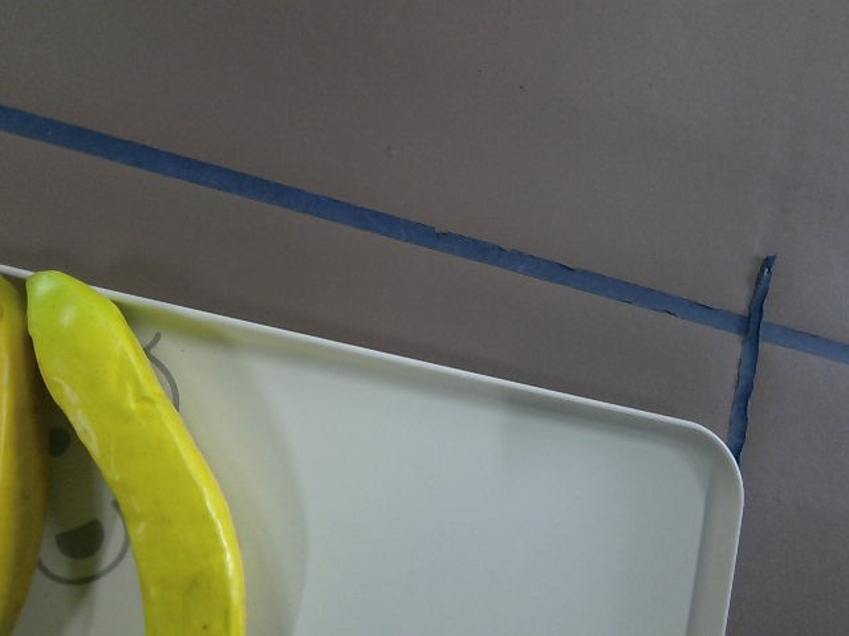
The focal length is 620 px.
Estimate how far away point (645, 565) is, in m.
0.282
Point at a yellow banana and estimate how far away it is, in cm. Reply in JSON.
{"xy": [21, 431], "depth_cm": 20.5}
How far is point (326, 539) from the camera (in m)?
0.253
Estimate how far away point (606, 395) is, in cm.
28.6
